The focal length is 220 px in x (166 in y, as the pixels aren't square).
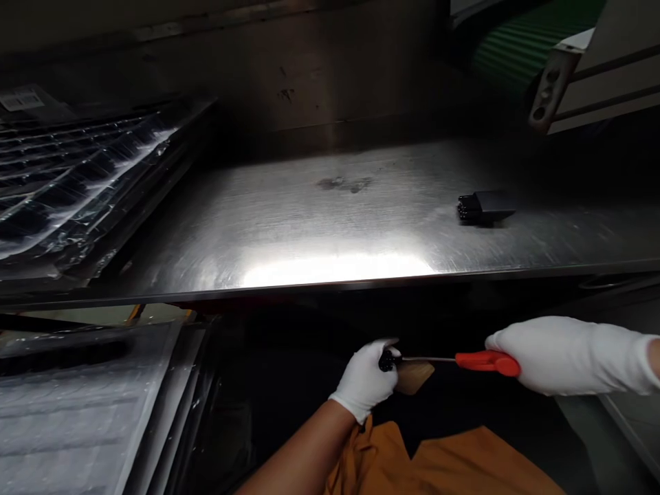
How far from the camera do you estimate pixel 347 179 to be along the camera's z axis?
14.65 inches

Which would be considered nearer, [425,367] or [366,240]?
[366,240]

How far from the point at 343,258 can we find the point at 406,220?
0.109 metres

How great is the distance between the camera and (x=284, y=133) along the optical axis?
0.514 metres

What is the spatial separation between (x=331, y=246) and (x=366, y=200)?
118 mm

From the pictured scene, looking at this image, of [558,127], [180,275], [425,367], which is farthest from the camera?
[425,367]

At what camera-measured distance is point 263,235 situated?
12.35 inches

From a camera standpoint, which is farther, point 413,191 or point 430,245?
point 413,191

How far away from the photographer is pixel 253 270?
27.3 centimetres

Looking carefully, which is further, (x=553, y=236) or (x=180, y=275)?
(x=180, y=275)

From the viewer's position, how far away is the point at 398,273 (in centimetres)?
23.5

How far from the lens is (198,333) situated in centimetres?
51.1

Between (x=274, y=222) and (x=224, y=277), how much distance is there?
0.122m

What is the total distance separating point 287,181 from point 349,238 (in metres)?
0.216

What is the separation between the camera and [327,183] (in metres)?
0.377

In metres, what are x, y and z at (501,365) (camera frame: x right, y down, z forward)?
(0.169, 0.154, 0.205)

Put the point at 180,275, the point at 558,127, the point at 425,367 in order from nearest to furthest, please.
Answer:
the point at 558,127
the point at 180,275
the point at 425,367

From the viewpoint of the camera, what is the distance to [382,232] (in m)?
0.276

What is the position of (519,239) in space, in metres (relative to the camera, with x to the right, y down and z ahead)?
(0.214, -0.012, 0.235)

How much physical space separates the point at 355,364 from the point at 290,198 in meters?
0.366

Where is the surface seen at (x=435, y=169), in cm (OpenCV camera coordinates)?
(17.4, -17.0, 35.1)

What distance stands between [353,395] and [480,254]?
0.983 feet

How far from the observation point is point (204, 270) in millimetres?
289
